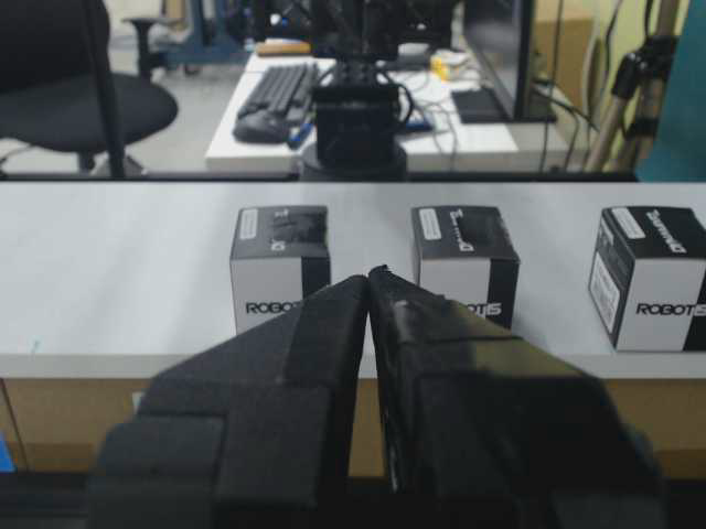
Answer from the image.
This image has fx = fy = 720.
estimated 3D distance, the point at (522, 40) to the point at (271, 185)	35 cm
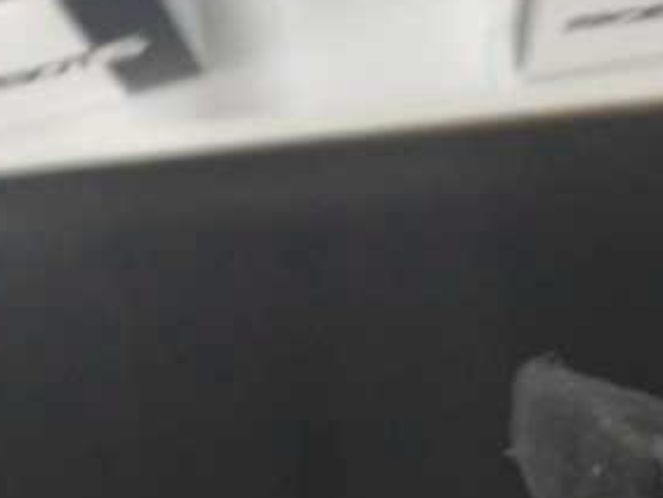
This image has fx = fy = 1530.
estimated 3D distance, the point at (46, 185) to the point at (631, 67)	16 cm
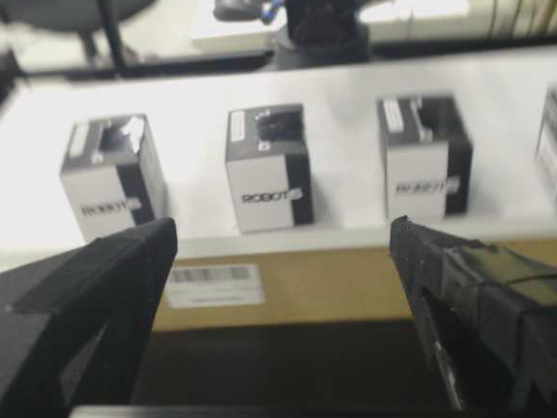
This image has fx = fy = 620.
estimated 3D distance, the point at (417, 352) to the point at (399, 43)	46 cm
